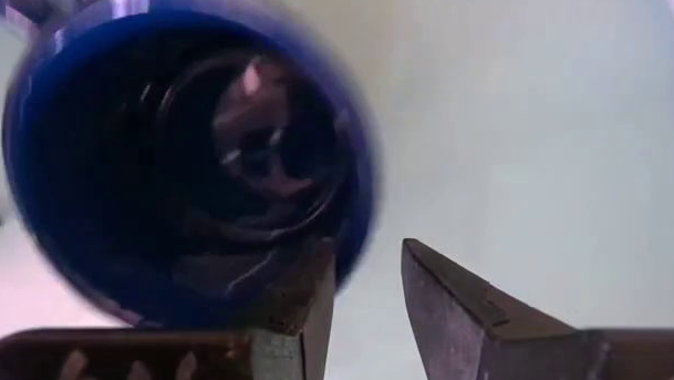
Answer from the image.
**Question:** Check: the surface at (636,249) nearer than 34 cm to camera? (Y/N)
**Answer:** Y.

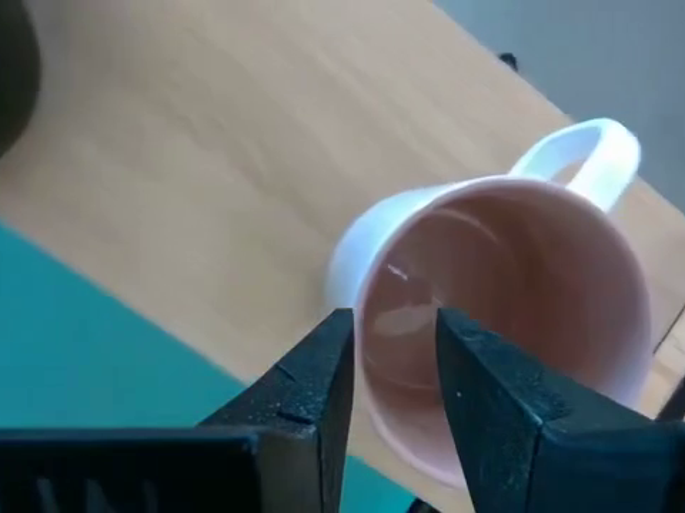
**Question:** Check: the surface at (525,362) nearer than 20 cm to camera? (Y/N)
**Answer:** Y.

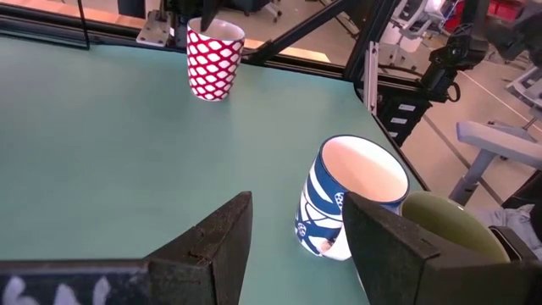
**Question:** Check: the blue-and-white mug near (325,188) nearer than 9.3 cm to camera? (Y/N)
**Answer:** N.

